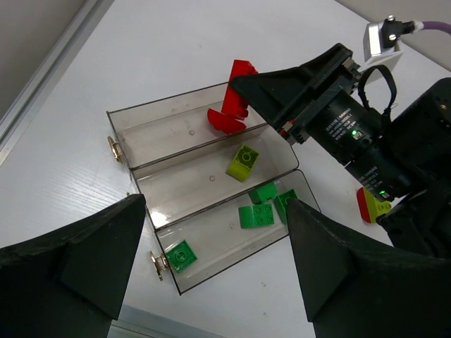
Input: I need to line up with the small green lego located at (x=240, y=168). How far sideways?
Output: 2.7 centimetres to the right
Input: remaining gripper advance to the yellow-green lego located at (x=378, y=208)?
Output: 16.1 centimetres
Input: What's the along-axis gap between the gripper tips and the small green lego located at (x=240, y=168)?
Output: 18.7 centimetres
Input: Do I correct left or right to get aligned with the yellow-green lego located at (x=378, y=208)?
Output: right
